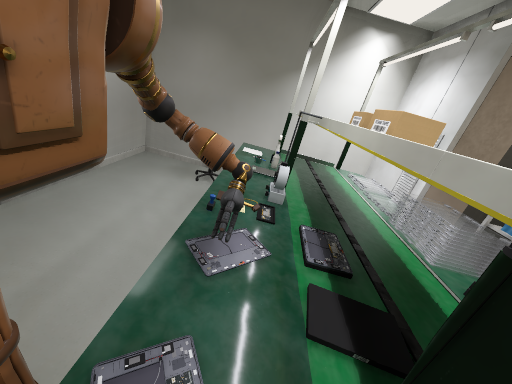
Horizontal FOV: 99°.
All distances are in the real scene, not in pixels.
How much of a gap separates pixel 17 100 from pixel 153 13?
233 mm

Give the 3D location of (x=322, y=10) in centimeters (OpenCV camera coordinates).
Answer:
(89.0, -242.9, 291.6)

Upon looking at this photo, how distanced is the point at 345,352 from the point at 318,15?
12.190ft

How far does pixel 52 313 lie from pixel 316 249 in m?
1.450

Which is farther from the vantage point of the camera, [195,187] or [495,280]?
[195,187]

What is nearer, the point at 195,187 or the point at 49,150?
the point at 49,150

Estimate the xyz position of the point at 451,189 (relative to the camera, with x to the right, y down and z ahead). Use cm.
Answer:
(33.1, -0.4, 36.9)

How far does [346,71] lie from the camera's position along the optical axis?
3160 mm

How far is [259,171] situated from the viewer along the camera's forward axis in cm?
182.5

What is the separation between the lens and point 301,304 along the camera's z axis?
709mm

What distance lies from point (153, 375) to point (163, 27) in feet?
13.088

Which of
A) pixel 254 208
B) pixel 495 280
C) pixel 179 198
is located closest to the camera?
pixel 495 280

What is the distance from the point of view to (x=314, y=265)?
2.884 feet

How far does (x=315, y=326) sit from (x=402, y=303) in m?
0.447

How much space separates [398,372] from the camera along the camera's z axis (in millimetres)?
570

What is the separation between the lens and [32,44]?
19.7 cm

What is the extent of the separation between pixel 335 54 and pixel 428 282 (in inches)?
124.86

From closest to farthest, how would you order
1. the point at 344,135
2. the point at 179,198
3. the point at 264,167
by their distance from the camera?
the point at 344,135
the point at 264,167
the point at 179,198

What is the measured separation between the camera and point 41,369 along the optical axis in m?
0.974

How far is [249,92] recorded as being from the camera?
3.362m

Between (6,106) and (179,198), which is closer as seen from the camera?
(6,106)

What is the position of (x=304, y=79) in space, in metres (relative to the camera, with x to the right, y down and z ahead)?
(0.721, -1.672, 3.239)

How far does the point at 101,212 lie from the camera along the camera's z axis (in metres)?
2.043
